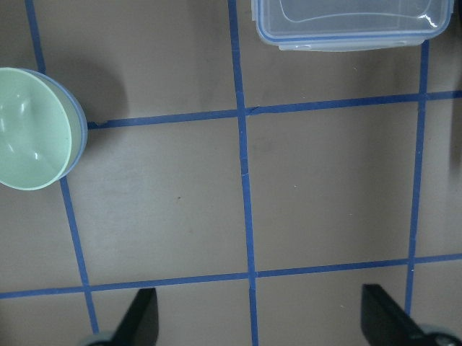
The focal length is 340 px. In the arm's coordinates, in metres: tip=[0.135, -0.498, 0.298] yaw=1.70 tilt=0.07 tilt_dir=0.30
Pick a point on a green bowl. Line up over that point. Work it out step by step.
Green bowl: pixel (42, 118)
Spot straight below the gripper: (238, 174)
Gap right in the image ≈ -0.246 m
Gap up in the image ≈ 0.083 m
Image right, in the arm's axes = (cos(yaw), sin(yaw)) = (cos(1.70), sin(1.70)) = (-0.129, 0.992)
Image up, in the arm's axes = (-sin(yaw), cos(yaw)) = (-0.992, -0.129)
Move = gap right × image right + gap up × image up = -0.246 × (-0.129, 0.992) + 0.083 × (-0.992, -0.129) = (-0.051, -0.255) m
New position = tip + move = (0.135, -0.498) + (-0.051, -0.255) = (0.084, -0.753) m
Length of the move = √((-0.051)² + (-0.255)²) = 0.260 m
Lined up before the move (within 0.02 m)? 0.260 ≥ 0.02, so no
